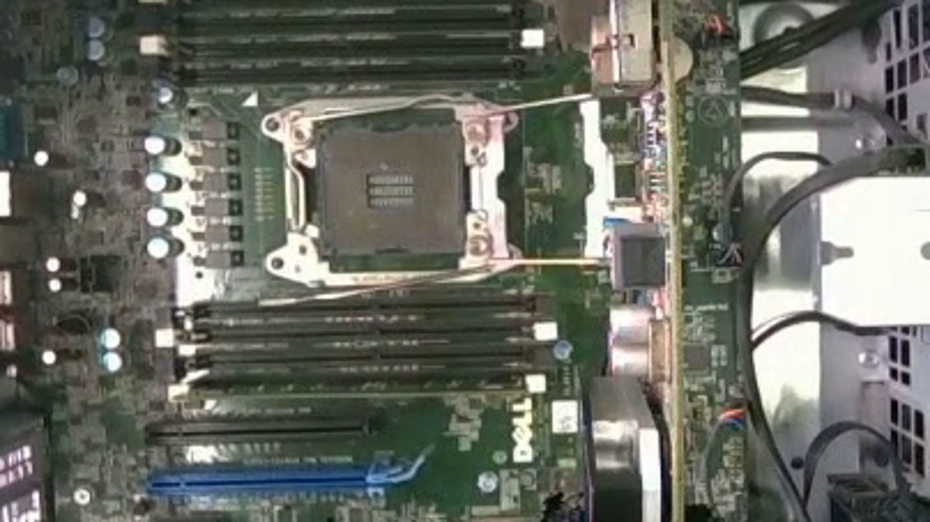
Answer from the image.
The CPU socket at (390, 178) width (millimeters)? approx. 86 mm
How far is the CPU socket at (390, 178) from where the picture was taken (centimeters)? approx. 36.6 cm
